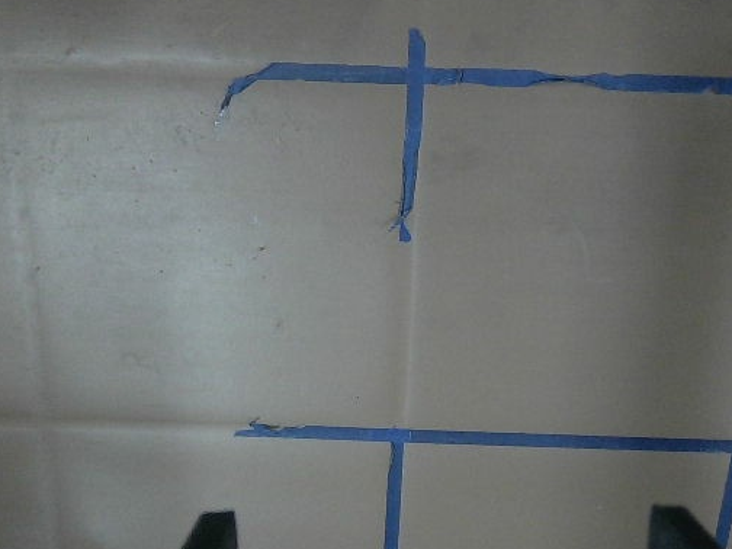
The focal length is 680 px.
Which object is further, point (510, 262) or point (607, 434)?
point (607, 434)

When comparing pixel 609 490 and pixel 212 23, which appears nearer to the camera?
pixel 212 23

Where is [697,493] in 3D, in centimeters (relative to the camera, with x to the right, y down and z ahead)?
(23.6, 15.6, 47.1)

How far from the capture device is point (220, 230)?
0.435 meters

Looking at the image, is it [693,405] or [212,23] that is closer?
[212,23]

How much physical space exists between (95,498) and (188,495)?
0.068m

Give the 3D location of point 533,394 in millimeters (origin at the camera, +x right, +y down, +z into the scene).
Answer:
(114, 82, 456)

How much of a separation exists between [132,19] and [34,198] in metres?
0.129

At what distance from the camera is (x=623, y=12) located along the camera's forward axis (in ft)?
1.280

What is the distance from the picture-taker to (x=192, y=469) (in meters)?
0.482

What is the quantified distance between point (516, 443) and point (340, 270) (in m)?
0.173

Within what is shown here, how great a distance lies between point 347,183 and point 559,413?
0.698ft

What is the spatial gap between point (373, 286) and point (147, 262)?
5.80 inches

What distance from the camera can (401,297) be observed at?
1.448ft

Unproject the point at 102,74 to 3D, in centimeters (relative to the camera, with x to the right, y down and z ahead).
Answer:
(-15.8, -12.0, 41.2)

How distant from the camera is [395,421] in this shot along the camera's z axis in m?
0.466

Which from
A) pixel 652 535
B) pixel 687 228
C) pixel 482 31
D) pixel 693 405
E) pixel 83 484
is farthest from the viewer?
pixel 83 484

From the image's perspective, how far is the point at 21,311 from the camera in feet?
1.492

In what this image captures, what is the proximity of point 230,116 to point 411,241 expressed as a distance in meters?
0.136

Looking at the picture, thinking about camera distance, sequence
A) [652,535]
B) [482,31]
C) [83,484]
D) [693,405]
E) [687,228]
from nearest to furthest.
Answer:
[652,535], [482,31], [687,228], [693,405], [83,484]

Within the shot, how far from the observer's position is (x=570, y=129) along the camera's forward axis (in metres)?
0.409

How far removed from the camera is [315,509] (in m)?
0.486

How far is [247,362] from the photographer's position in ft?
1.502
